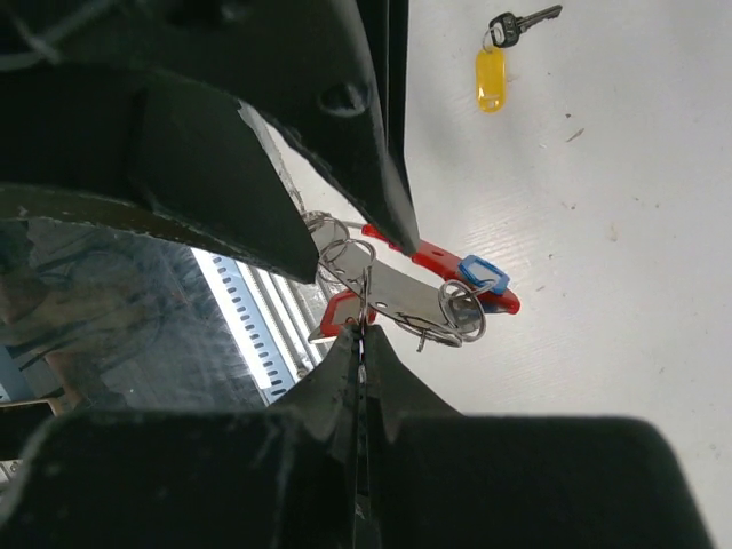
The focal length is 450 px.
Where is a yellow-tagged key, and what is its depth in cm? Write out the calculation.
Position in the image: (488, 62)
Edges: (490, 49), (490, 112)
Size in pixels = 112 − 49 = 63 px
Actual size ≈ 4.6 cm
Depth = focal length × actual size / size in pixels = 450 × 4.6 / 63 = 32.9 cm
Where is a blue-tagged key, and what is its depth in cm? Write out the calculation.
Position in the image: (482, 273)
Edges: (460, 263), (507, 286)
Size in pixels = √((507 − 460)² + (286 − 263)²) = 52 px
Actual size ≈ 2.1 cm
Depth = focal length × actual size / size in pixels = 450 × 2.1 / 52 = 18.2 cm
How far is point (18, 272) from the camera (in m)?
0.498
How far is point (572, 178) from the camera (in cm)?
35.7
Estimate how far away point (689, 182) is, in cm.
34.1
